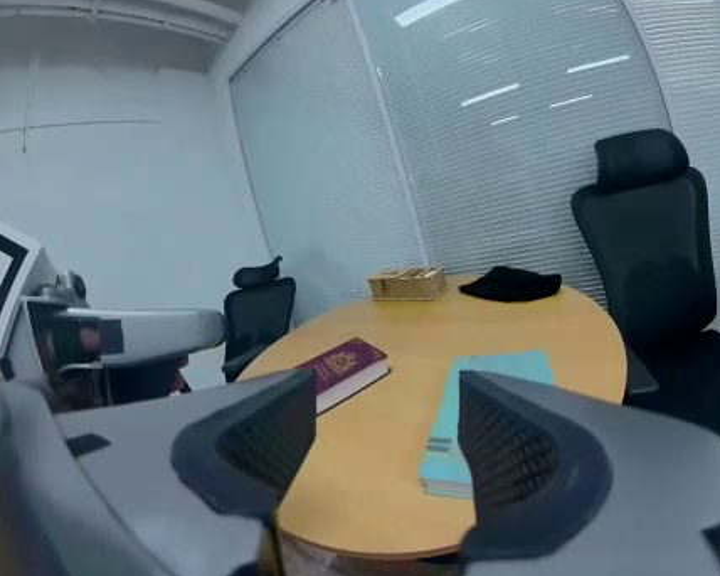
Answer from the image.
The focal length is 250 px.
the spot at x=315, y=85 z distance from camera - 1026 millimeters.
measured distance the spot at x=243, y=206 to the spot at x=315, y=85 - 910 millimeters.
estimated depth of the spot at x=618, y=260 - 529 millimeters.
the spot at x=492, y=177 depth from viewpoint - 798 millimeters.
depth reading for the spot at x=243, y=206 - 1579 millimeters.
